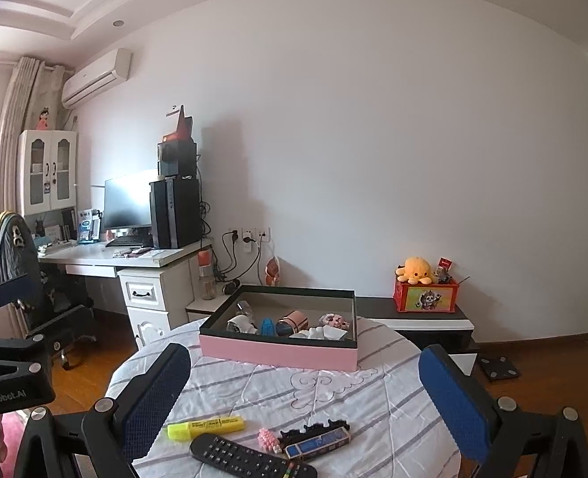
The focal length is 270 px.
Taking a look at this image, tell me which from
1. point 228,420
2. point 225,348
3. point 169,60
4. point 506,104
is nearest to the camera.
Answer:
point 228,420

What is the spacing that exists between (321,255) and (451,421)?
1491 mm

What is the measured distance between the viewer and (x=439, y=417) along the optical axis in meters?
0.275

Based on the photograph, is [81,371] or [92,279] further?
[92,279]

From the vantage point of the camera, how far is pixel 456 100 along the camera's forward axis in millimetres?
1270

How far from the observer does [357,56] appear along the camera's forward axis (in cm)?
134.3

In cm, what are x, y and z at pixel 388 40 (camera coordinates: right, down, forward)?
(55.6, -124.3, 128.6)

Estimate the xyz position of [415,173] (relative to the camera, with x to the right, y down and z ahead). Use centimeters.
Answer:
(66.9, -37.8, 138.9)

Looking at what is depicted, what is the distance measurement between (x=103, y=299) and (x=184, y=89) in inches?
73.93

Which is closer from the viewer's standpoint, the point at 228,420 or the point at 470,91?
the point at 228,420

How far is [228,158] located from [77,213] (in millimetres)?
1564

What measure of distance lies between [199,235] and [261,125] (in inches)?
29.10

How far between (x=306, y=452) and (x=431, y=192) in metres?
1.467

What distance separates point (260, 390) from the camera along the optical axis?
0.368 m

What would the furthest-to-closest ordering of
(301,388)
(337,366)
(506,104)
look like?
(506,104) → (337,366) → (301,388)

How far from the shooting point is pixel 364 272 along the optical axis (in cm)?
152.0

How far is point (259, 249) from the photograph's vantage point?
5.273 ft

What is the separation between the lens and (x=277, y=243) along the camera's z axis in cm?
159.0

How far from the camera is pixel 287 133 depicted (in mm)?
1489

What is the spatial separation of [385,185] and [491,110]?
902mm

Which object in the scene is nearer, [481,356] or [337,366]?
[337,366]

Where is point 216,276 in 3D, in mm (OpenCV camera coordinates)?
(-478, 227, 1632)

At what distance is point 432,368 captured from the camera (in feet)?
0.287
